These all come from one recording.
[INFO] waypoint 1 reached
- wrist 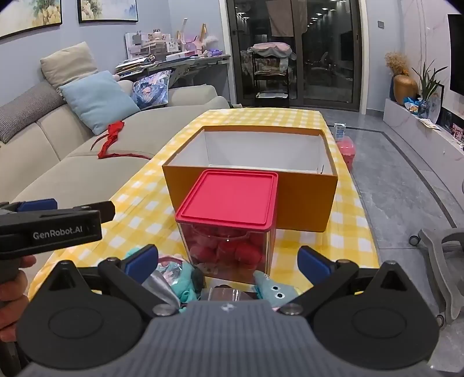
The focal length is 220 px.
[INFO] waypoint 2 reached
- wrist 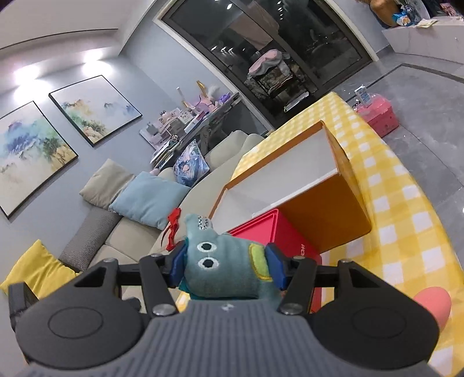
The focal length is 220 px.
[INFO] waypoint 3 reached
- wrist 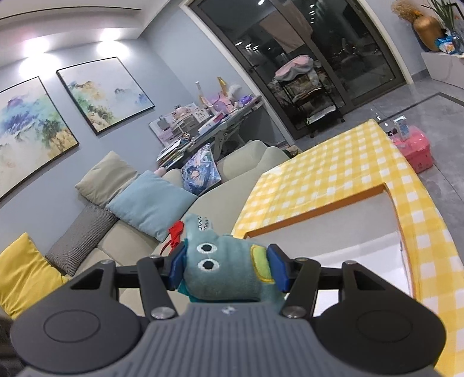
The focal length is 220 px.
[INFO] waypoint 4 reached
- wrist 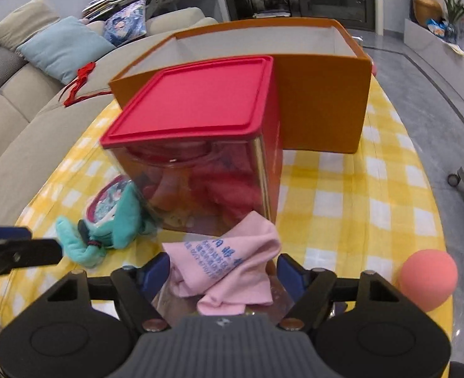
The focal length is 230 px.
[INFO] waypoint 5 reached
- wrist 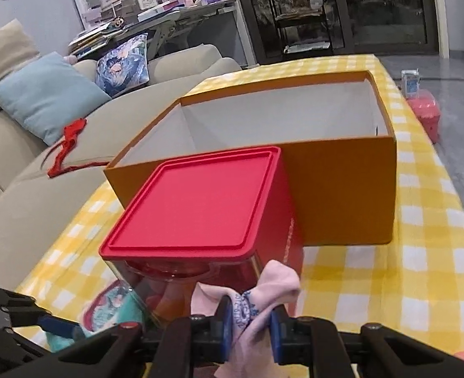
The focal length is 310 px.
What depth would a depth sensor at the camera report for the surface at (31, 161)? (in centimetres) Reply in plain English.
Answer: The surface at (31, 161) is at a depth of 106.0 cm.
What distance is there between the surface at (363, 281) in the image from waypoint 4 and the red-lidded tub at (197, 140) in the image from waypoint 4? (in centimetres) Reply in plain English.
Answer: Between the surface at (363, 281) in the image from waypoint 4 and the red-lidded tub at (197, 140) in the image from waypoint 4, the distance is 10.9 cm.
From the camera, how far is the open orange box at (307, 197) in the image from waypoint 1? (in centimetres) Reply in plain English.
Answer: The distance from the camera to the open orange box at (307, 197) in the image from waypoint 1 is 32.2 cm.
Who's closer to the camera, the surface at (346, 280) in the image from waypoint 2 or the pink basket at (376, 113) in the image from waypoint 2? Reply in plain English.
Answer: Out of the surface at (346, 280) in the image from waypoint 2 and the pink basket at (376, 113) in the image from waypoint 2, closest to the camera is the surface at (346, 280) in the image from waypoint 2.
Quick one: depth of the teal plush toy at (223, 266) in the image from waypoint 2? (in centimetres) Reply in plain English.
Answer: The teal plush toy at (223, 266) in the image from waypoint 2 sits 12.3 cm from the camera.
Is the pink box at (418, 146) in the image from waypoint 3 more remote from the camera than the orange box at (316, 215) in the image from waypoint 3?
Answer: Yes
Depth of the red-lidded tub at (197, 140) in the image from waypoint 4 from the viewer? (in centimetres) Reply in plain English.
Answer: The range from the camera to the red-lidded tub at (197, 140) in the image from waypoint 4 is 12.8 cm.
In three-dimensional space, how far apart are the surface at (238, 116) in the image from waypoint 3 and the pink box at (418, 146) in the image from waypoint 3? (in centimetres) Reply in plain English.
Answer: A string stretched from the surface at (238, 116) in the image from waypoint 3 to the pink box at (418, 146) in the image from waypoint 3 would measure 141.3 cm.
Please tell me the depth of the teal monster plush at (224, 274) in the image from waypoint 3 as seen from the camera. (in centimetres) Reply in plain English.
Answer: From the lens, the teal monster plush at (224, 274) in the image from waypoint 3 is about 12.0 cm away.
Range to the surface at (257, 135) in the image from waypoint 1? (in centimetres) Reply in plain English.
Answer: In camera coordinates, the surface at (257, 135) in the image from waypoint 1 has a depth of 50.0 cm.
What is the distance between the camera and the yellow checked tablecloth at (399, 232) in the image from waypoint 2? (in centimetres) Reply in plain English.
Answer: Measured from the camera, the yellow checked tablecloth at (399, 232) in the image from waypoint 2 is 21.8 cm away.
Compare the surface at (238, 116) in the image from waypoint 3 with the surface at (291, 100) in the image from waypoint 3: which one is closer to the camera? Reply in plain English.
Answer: In the comparison between the surface at (238, 116) in the image from waypoint 3 and the surface at (291, 100) in the image from waypoint 3, the closer to the camera is the surface at (238, 116) in the image from waypoint 3.
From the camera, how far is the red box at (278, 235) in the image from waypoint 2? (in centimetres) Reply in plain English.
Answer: The picture puts the red box at (278, 235) in the image from waypoint 2 at a depth of 24.4 cm.
